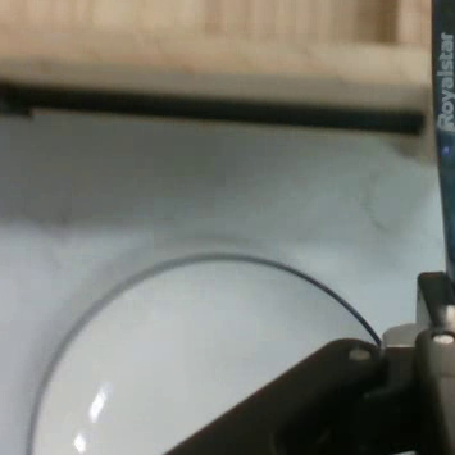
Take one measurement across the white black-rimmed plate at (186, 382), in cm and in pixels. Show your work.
Actual span: about 14.4 cm
Edge pixels: (32, 444), (304, 279)
Span in pixels = sqrt((304 - 32)^2 + (444 - 279)^2) = 318 px
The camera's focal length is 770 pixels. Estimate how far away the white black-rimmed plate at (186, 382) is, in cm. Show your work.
Depth = focal length * actual span / span in pixels = 770 * 14.4 / 318 = 34.9 cm
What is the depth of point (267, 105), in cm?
33.7
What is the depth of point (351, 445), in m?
0.128
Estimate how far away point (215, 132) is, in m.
0.406
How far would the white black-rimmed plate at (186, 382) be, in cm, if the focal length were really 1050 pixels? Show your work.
Depth = focal length * actual span / span in pixels = 1050 * 14.4 / 318 = 47.5 cm
